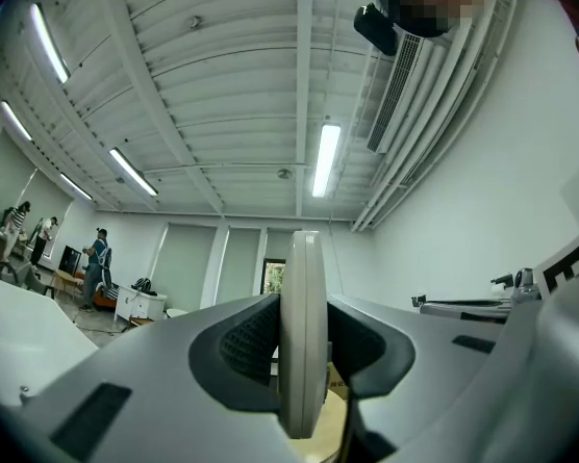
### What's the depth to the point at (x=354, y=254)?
3.352 meters

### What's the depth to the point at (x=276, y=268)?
3.551 meters

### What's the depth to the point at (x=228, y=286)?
3.382 meters

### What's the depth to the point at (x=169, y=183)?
2.910 meters

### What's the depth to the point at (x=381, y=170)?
2.109 meters

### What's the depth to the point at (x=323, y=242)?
3.509 meters

